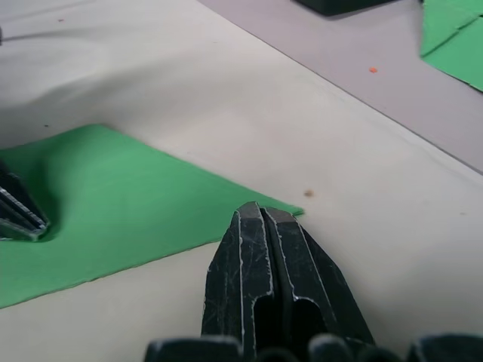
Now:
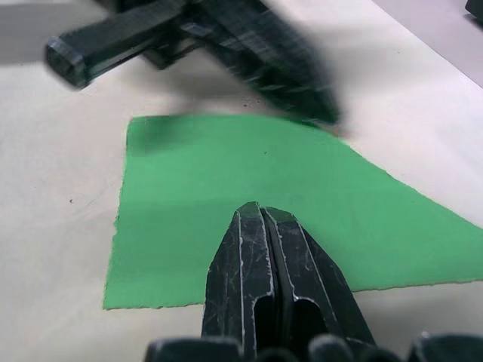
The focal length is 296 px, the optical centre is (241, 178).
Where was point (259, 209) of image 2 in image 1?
on the gripper
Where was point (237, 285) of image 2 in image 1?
on the gripper
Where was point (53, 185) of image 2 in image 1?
out of view
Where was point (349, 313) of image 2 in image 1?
on the gripper
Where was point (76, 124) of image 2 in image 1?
out of view
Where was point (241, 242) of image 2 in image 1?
on the gripper
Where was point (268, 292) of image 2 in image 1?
on the gripper
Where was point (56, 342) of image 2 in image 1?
out of view
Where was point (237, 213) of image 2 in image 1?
on the gripper
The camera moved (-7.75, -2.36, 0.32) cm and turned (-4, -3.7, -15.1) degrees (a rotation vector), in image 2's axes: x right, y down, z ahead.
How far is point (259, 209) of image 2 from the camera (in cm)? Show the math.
Match in image 1: it moves with the camera, so can't triangulate
Depth by eye: about 9.5 cm
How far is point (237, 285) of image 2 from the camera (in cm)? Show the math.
Match in image 1: it moves with the camera, so can't triangulate
Depth by eye: about 6.2 cm
